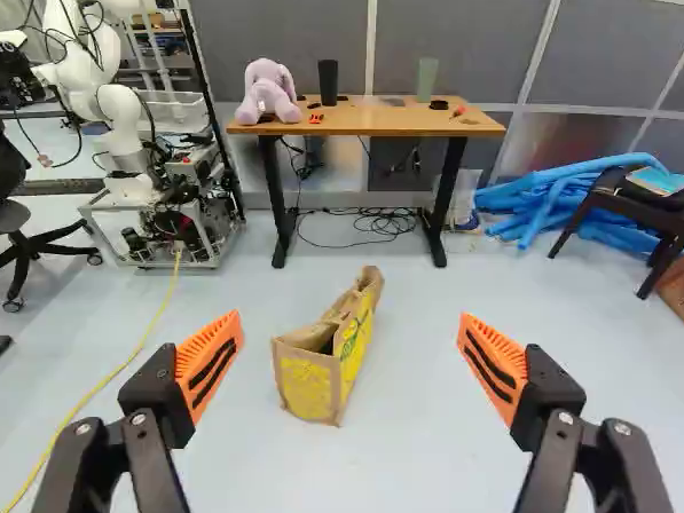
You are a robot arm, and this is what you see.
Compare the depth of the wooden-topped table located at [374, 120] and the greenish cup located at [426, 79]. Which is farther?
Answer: The greenish cup
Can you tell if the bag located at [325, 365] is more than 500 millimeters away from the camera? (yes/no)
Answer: Yes
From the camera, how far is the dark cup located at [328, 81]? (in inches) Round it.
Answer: ~47 inches
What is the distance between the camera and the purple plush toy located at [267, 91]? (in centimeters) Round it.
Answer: ~100 centimeters
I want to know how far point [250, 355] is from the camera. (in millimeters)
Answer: ~1089 millimeters
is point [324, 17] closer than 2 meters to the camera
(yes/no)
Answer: Yes
